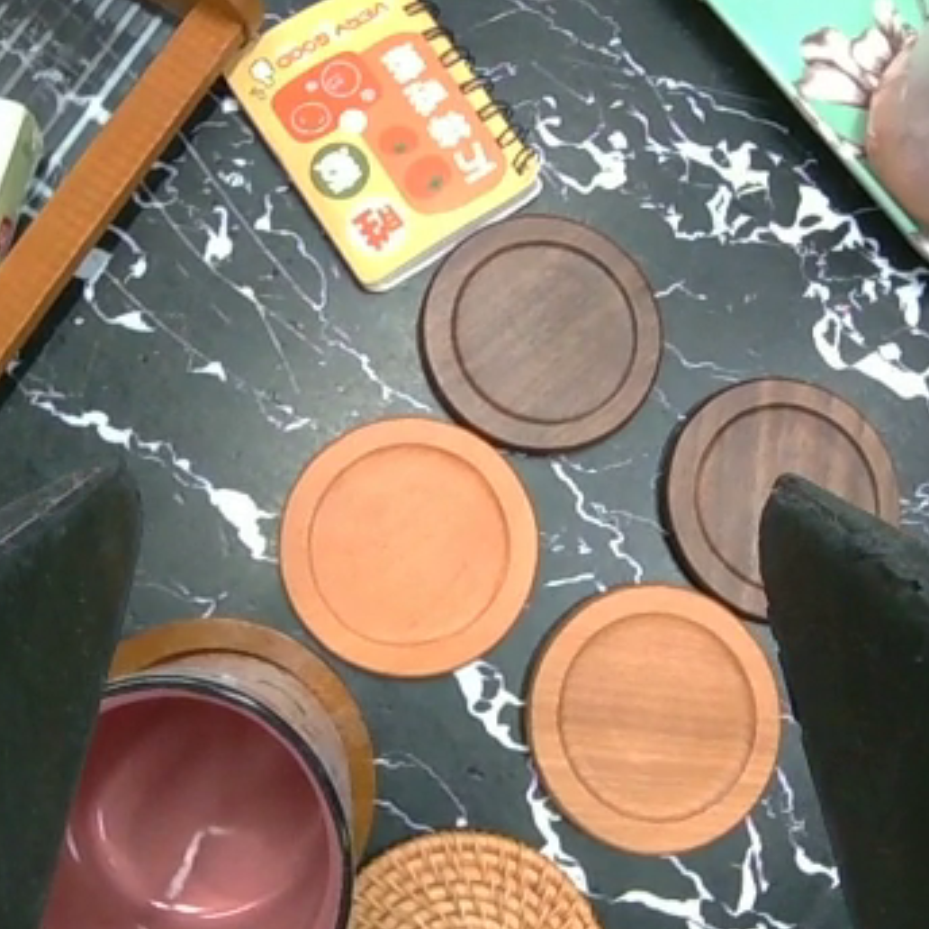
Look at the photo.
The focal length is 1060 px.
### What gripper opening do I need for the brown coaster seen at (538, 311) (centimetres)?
Close to 8.8 cm.

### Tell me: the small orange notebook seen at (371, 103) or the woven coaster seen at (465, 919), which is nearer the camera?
That would be the woven coaster.

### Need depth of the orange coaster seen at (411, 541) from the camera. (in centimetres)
Somewhere near 36.7 cm.

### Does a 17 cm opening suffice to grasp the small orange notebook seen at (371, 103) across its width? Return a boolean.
true

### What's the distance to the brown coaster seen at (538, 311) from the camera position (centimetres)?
It's 39.0 cm away.

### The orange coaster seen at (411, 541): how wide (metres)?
I'd say 0.088 m.

